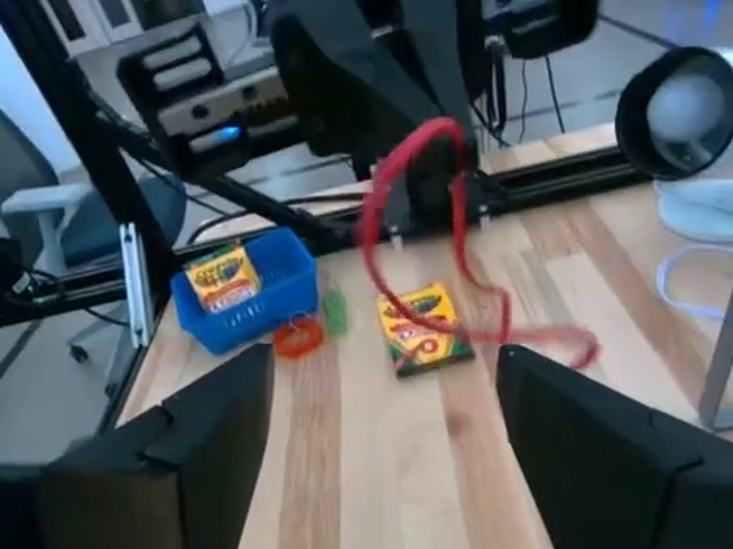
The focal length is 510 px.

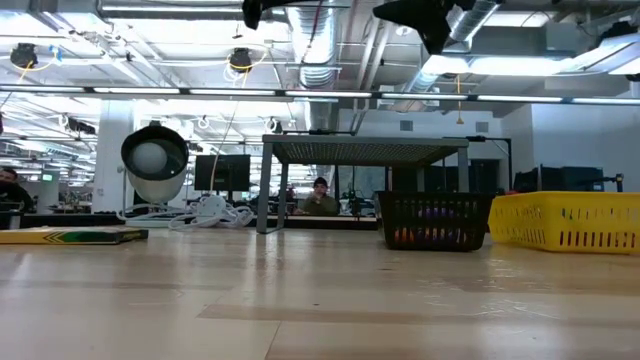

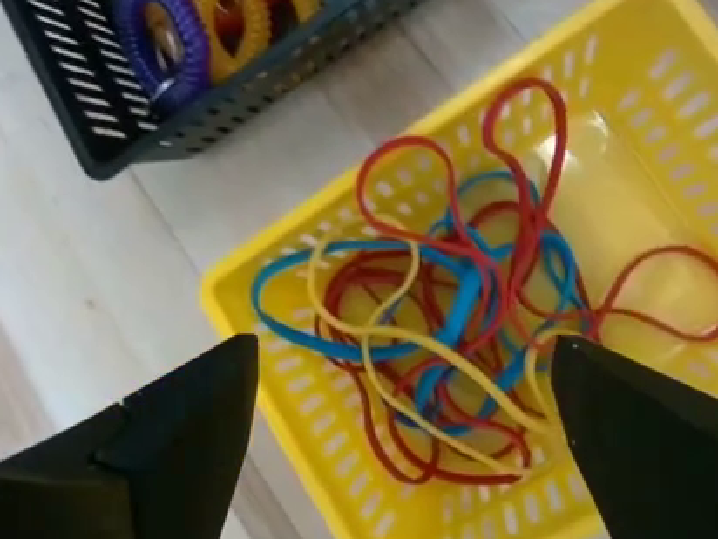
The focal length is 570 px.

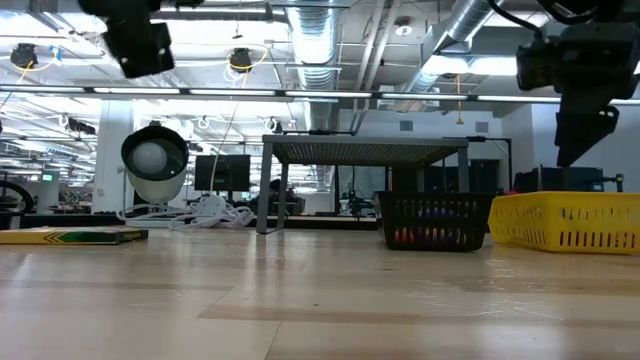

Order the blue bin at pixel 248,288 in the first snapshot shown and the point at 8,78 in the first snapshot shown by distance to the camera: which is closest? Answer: The blue bin at pixel 248,288 in the first snapshot shown
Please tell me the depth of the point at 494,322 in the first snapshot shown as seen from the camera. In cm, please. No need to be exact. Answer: Approximately 49 centimetres
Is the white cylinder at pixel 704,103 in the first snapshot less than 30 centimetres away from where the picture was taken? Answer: No
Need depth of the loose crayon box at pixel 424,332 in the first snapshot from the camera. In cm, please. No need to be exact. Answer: Approximately 48 centimetres
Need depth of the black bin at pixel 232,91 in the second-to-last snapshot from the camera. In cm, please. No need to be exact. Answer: Approximately 17 centimetres
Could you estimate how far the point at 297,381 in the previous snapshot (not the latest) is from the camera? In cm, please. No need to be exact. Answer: Approximately 18 centimetres
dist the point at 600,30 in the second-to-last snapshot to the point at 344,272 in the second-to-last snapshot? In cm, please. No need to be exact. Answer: Approximately 11 centimetres
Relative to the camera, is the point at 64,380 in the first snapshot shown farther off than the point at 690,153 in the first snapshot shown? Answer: Yes
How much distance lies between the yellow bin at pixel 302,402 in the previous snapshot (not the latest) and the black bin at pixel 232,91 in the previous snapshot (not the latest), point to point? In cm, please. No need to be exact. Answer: Approximately 10 centimetres
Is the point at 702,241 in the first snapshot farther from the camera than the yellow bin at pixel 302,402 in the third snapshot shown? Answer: Yes
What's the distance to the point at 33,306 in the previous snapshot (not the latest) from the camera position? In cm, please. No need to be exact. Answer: Approximately 25 centimetres
